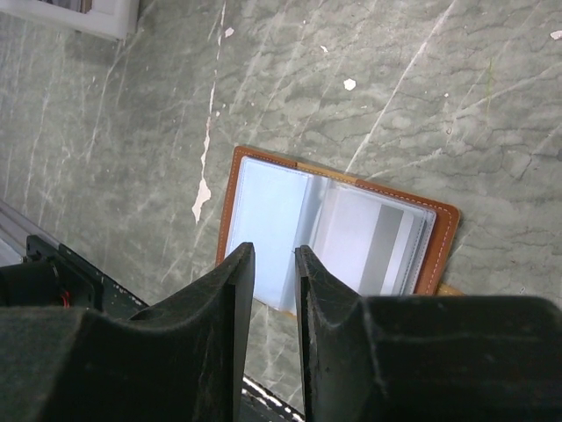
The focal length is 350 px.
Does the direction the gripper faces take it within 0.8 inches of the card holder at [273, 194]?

Nope.

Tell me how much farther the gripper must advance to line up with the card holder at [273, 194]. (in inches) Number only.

2.7

